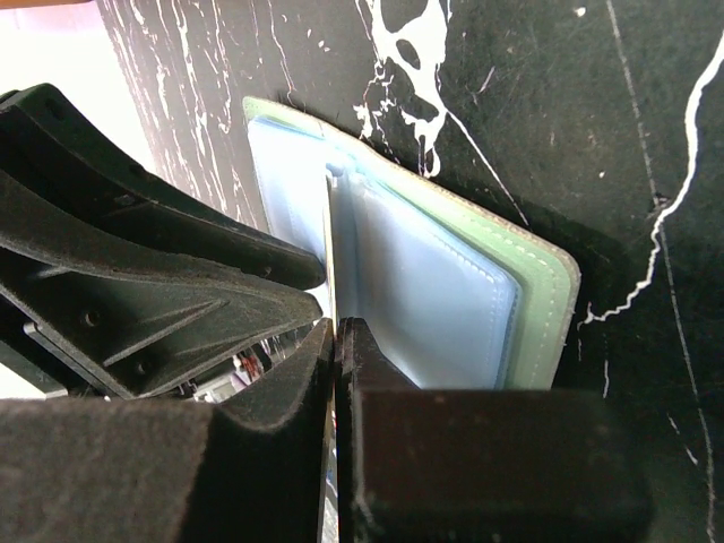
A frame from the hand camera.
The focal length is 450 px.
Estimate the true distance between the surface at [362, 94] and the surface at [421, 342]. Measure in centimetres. My estimate is 7.3 centimetres.
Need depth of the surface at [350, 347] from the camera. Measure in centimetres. The depth is 11.3 centimetres.
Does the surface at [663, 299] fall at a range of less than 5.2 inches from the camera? Yes
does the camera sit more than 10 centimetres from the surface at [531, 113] No
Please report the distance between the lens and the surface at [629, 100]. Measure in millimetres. 67 millimetres, roughly.
